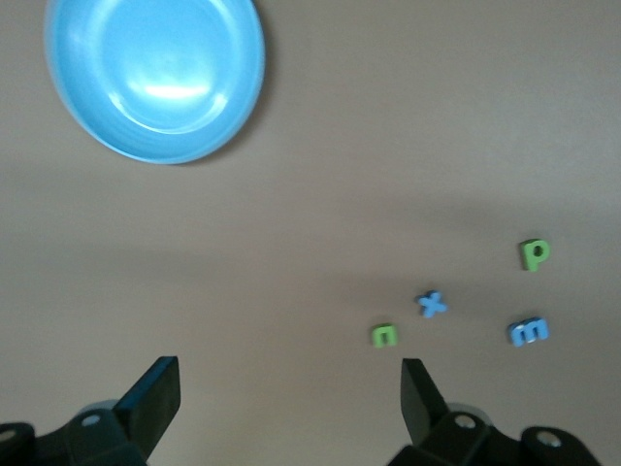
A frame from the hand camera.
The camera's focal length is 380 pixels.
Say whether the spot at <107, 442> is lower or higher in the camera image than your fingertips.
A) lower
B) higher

A

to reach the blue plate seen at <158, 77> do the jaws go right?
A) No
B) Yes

A

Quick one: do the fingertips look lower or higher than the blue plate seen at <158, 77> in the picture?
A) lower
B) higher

A

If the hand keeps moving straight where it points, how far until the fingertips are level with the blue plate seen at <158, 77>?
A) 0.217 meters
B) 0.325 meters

A

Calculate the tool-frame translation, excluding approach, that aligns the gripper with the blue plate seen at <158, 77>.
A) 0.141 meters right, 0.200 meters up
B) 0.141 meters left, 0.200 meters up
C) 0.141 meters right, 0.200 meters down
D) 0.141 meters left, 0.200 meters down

B

